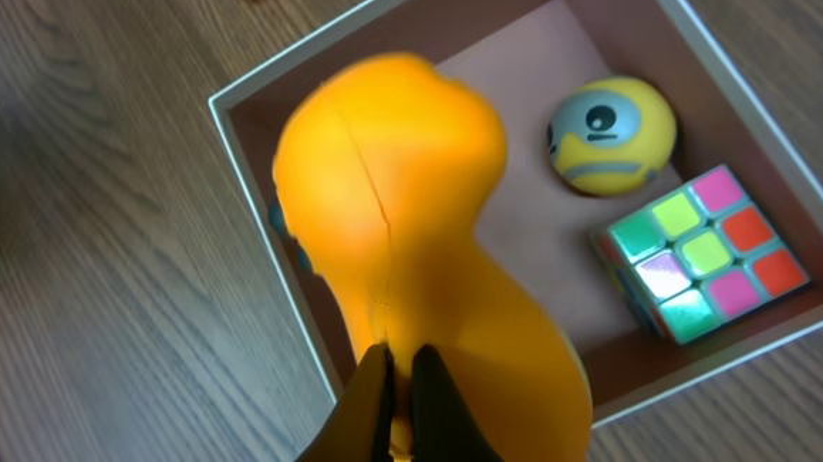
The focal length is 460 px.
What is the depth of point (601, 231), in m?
0.21
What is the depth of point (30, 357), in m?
0.33
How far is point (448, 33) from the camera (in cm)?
25.3
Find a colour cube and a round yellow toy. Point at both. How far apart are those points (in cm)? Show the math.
Colour cube: at (701, 262), depth ≈ 18.9 cm
Round yellow toy: at (611, 128), depth ≈ 20.3 cm
Gap in the image plane ≈ 6.5 cm
Depth gap = 20.3 − 18.9 = 1.4 cm
Total distance = √(gap in the image plane² + depth gap²) = √(6.5² + 1.4²) = 6.6 cm
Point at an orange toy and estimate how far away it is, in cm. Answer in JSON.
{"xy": [410, 151], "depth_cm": 9.7}
